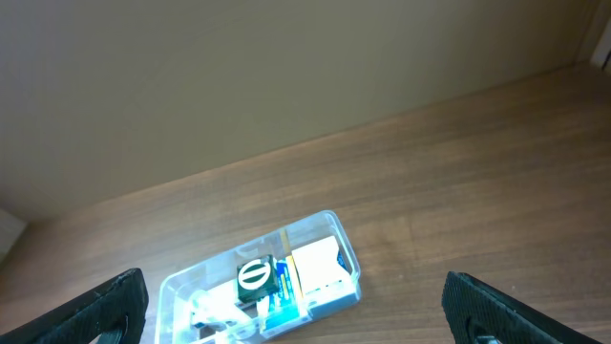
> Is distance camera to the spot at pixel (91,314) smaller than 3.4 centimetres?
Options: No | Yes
No
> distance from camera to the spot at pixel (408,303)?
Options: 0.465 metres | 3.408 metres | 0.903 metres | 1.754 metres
0.465 metres
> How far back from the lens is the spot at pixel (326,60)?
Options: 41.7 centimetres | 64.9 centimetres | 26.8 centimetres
64.9 centimetres
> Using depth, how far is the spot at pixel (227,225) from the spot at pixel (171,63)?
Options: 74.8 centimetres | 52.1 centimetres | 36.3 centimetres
36.3 centimetres
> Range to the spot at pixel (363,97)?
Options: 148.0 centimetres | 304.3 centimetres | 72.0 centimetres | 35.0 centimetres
72.0 centimetres
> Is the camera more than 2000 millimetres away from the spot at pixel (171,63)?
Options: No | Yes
No
